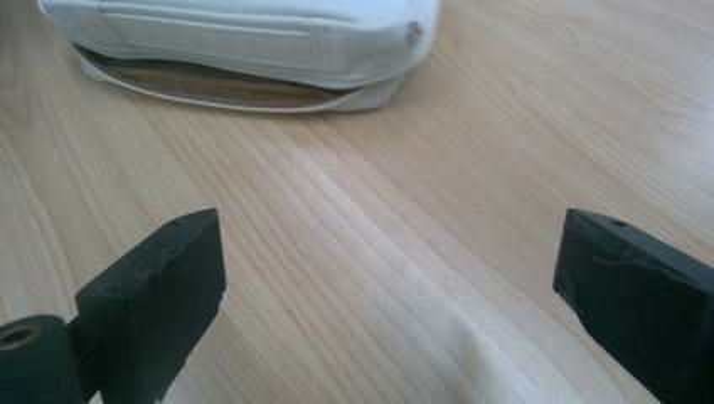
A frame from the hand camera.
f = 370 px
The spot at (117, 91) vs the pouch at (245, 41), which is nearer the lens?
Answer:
The pouch at (245, 41)
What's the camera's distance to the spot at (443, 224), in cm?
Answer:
Around 16.7 cm
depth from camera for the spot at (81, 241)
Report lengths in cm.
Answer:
Around 17.4 cm
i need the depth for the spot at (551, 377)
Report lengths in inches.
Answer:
Around 5.3 in
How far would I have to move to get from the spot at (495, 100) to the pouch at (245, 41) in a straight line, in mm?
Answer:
Around 136 mm
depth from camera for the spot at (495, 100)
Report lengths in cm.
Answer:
Around 20.3 cm
